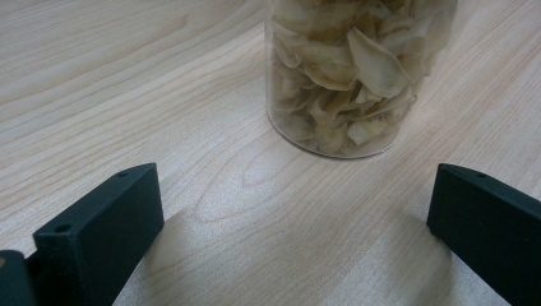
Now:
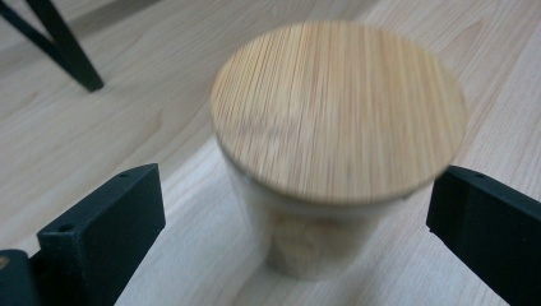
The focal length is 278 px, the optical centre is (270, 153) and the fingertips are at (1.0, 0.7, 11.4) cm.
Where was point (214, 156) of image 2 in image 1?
[239, 51]
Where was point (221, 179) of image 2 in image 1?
[244, 69]
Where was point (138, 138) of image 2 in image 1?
[161, 31]
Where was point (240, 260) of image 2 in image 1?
[259, 134]
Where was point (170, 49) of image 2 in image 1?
out of view
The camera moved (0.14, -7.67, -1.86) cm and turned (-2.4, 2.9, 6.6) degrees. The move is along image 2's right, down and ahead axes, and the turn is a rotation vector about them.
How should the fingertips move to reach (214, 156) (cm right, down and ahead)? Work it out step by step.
In image 1: (239, 51)
Lens distortion: small
Without the rotation = (239, 51) rotated by (2.4, -2.9, -6.6) degrees = (212, 42)
Shift in y = 42 - 156 = -114 px
Pixels from centre = 42 - 153 = -111 px
Depth = (focal length * move down - pixels from centre * move ahead) / shift = (278 * (-7.67) - (-111) * (-1.86)) / (-114) = (-2132.26 - 206.46) / (-114) = -2338.72 / (-114) = 20.5 cm
Right of the camera = (x - centre x) * depth / focal length = (214 - 270) * 20.5 / 278 = -4.1 cm
Down from the camera = (y - centre y) * depth / focal length = (156 - 153) * 20.5 / 278 = 0.2 cm
Offset = (right, down, depth) - fingertips = (-4.1, 0.2, 20.5) - (1.0, 0.7, 11.4) = (-5.1, -0.5, 9.1) cm
Between the fingers? no
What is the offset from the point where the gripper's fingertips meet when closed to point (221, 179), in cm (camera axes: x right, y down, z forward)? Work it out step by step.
In image 1: (244, 69)
Lens distortion: small
Without the rotation = (244, 69) rotated by (2.4, -2.9, -6.6) degrees = (219, 60)
Shift in y = 60 - 179 = -119 px
Pixels from centre = 60 - 153 = -93 px
Depth = (focal length * move down - pixels from centre * move ahead) / shift = (278 * (-7.67) - (-93) * (-1.86)) / (-119) = (-2132.26 - 172.98) / (-119) = -2305.24 / (-119) = 19.4 cm
Right of the camera = (x - centre x) * depth / focal length = (221 - 270) * 19.4 / 278 = -3.4 cm
Down from the camera = (y - centre y) * depth / focal length = (179 - 153) * 19.4 / 278 = 1.8 cm
Offset = (right, down, depth) - fingertips = (-3.4, 1.8, 19.4) - (1.0, 0.7, 11.4) = (-4.4, 1.1, 8.0) cm
Between the fingers? no
